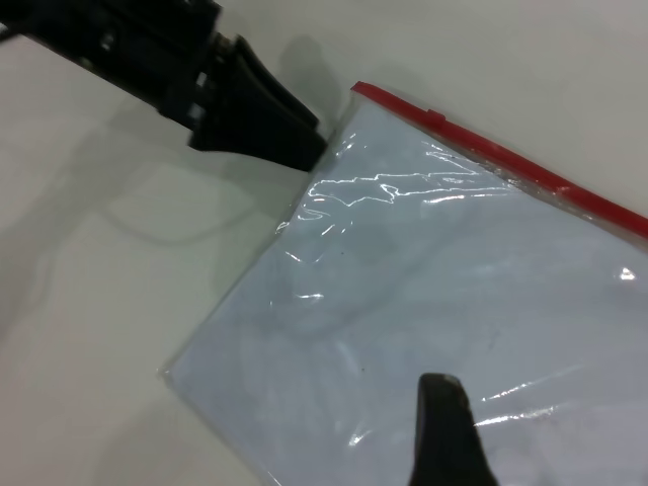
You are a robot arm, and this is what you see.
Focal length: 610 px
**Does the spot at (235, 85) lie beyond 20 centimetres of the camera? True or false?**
true

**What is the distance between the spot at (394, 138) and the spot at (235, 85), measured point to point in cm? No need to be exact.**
~10 centimetres

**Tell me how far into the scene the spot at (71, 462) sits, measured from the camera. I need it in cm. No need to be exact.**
~35 centimetres

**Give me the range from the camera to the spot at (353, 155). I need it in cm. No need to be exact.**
~34 centimetres

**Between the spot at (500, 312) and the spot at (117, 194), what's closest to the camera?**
the spot at (500, 312)

